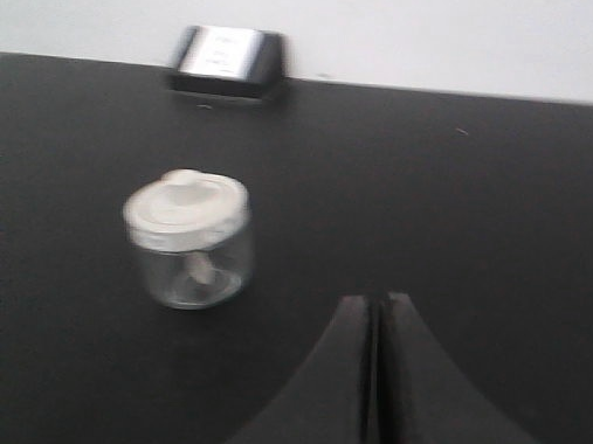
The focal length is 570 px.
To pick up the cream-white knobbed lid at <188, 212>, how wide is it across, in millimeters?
84

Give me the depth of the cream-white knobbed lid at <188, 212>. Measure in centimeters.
40.4

